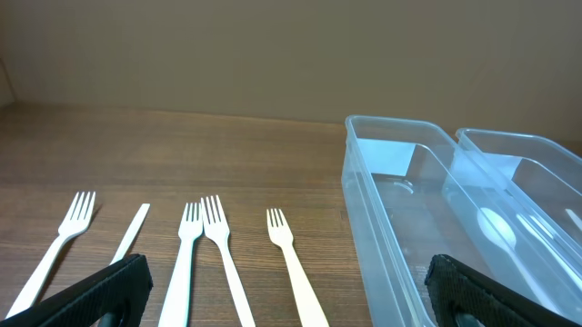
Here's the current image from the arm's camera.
Question: From the wrist camera view, is the empty container at column 382, row 173 on the gripper's left side? Answer in JSON.
Answer: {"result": false}

Question: From the wrist camera view, is the forks at column 186, row 251 on the gripper's left side? Answer in JSON.
Answer: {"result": true}

Question: tcp to the forks at column 186, row 251 along the approach axis, how far
Answer in millimetres. Answer in JSON.
Answer: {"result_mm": 166}

Question: Would moving the gripper 550 mm in its pointing direction leave it still before the empty container at column 382, row 173? Answer in JSON.
Answer: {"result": false}

